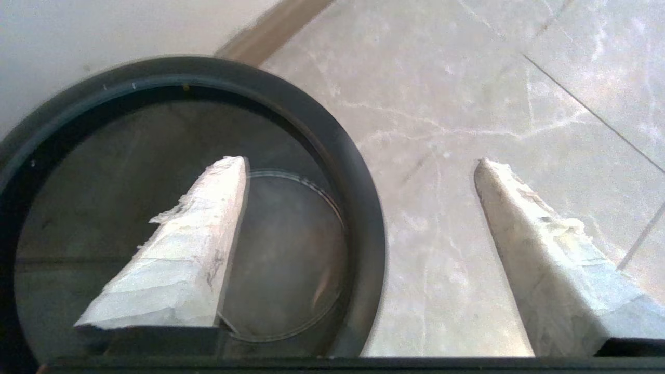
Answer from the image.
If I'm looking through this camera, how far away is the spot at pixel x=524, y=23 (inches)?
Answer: ~23.2 inches
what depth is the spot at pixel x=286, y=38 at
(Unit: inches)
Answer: ~21.1 inches
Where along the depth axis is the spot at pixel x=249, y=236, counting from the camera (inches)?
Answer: ~18.5 inches
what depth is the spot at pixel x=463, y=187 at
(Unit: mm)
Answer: ~507 millimeters
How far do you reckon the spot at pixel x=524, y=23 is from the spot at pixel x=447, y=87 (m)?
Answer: ~0.203 meters
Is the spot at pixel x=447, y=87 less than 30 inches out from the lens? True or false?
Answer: true
